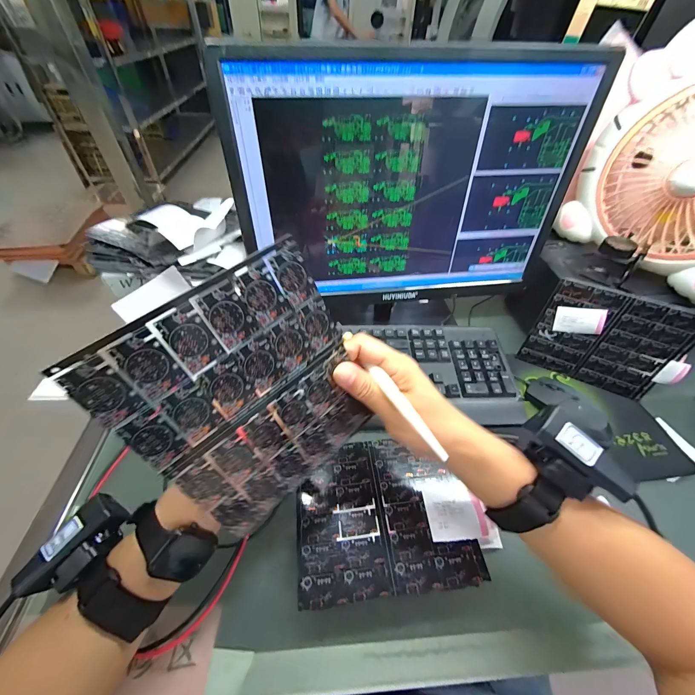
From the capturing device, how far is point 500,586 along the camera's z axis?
0.32 metres

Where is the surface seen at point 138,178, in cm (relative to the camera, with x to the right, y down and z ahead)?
(-33.0, -26.7, 47.7)

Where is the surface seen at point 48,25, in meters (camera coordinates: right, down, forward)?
(-0.332, -0.357, 0.335)

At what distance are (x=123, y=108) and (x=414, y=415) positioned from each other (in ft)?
8.67

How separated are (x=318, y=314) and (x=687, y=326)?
48.1cm

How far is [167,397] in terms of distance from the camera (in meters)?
0.17

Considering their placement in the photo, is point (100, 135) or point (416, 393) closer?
point (416, 393)

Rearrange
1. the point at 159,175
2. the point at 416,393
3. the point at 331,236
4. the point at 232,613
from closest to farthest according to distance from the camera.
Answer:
1. the point at 416,393
2. the point at 232,613
3. the point at 331,236
4. the point at 159,175

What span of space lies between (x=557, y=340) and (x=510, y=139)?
0.937ft

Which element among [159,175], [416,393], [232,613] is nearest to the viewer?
[416,393]

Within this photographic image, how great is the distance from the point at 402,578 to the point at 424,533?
0.04 m

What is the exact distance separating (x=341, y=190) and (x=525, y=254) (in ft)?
1.00

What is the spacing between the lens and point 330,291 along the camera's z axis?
17.98 inches

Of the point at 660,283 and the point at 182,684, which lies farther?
the point at 660,283

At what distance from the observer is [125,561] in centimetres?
23.3

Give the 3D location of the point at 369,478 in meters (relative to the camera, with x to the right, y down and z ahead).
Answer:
(0.023, 0.142, 0.328)

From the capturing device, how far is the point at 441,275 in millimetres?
470

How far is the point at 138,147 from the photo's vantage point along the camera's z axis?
1988 millimetres

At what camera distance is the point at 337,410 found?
245 millimetres

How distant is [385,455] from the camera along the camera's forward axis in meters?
0.34

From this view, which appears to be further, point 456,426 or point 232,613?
point 232,613

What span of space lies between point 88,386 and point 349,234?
0.34 metres

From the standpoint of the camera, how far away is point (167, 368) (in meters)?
0.17
